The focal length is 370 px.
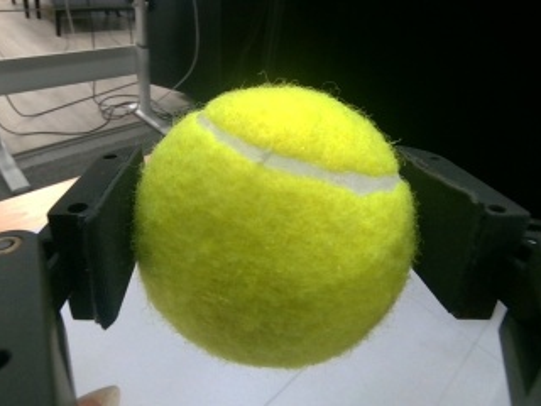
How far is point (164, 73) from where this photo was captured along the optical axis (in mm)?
2102

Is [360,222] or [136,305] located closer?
[360,222]

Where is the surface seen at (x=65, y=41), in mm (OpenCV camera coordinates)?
(-1811, -1426, 3086)

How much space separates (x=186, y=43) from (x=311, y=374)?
1947 millimetres

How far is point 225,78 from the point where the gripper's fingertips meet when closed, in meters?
1.882

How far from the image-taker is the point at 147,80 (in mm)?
1969

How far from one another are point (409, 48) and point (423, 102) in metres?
0.163

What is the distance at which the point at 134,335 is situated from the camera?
30.9 centimetres

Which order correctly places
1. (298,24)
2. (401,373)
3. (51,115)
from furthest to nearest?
(51,115), (298,24), (401,373)

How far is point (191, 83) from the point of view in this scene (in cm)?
202.5

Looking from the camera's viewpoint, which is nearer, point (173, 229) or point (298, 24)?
point (173, 229)

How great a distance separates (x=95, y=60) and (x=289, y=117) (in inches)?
79.51

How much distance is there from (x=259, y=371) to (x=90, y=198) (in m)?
0.273

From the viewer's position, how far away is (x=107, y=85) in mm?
2409

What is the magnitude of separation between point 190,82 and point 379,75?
1.146 m

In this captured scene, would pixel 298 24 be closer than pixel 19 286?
No

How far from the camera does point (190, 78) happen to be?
201.6 centimetres

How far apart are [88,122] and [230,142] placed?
2207 mm

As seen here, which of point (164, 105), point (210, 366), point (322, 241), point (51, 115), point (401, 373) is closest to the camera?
point (322, 241)

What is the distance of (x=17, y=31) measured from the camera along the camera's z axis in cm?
312.0

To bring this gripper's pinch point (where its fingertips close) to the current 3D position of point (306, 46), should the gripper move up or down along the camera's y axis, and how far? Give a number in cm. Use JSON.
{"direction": "up", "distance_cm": 65.7}

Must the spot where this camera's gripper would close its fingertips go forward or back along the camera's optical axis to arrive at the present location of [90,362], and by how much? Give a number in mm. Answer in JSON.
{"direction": "forward", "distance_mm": 175}

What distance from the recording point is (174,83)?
2.083 meters

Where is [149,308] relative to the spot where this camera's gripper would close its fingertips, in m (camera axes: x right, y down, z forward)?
(-0.109, 0.103, 0.226)

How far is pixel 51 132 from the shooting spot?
71.80 inches

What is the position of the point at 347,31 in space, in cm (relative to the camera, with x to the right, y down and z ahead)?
(28.5, -64.2, 139.0)

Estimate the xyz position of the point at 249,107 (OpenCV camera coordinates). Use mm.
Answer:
(-4, -17, 64)
